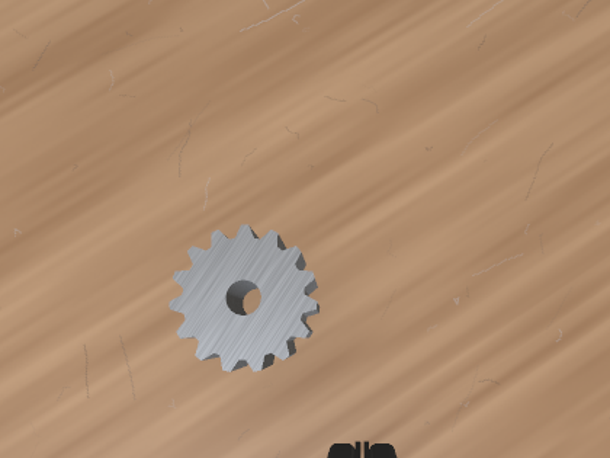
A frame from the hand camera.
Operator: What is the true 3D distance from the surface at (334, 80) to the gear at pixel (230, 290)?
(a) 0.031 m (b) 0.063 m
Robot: (b)
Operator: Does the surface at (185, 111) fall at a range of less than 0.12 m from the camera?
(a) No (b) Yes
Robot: (a)
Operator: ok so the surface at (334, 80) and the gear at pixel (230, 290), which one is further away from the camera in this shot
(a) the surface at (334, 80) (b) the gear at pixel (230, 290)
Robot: (a)
